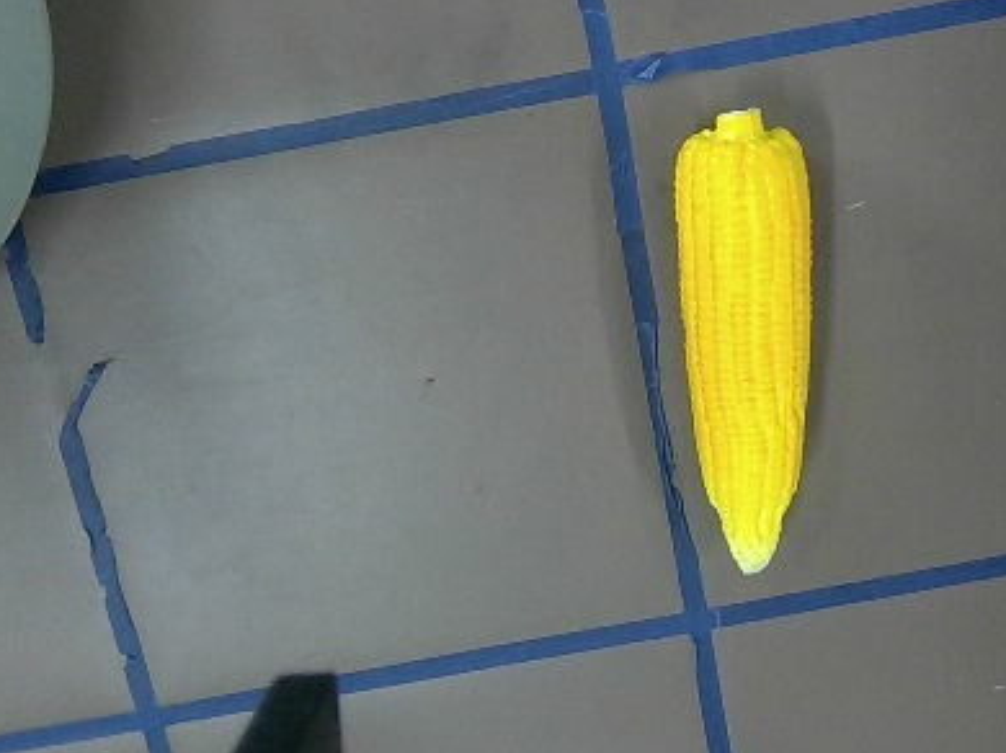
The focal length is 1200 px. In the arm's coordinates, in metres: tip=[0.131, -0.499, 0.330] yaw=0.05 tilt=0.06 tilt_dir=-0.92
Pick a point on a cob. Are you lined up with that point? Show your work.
Cob: at (744, 181)
Spot straight below the gripper: (618, 283)
Offset right in the image ≈ 0.046 m
Offset up in the image ≈ 0.045 m
Image right, in the arm's axes = (cos(yaw), sin(yaw)) = (cos(0.05), sin(0.05)) = (0.999, 0.050)
Image up, in the arm's axes = (-sin(yaw), cos(yaw)) = (-0.050, 0.999)
Move = offset right × image right + offset up × image up = 0.046 × (0.999, 0.050) + 0.045 × (-0.050, 0.999) = (0.044, 0.047) m
New position = tip + move = (0.131, -0.499) + (0.044, 0.047) = (0.175, -0.452) m
Length of the move = √(0.044² + 0.047²) = 0.064 m
Lined up (within 0.02 m)? 0.064 ≥ 0.02, so no
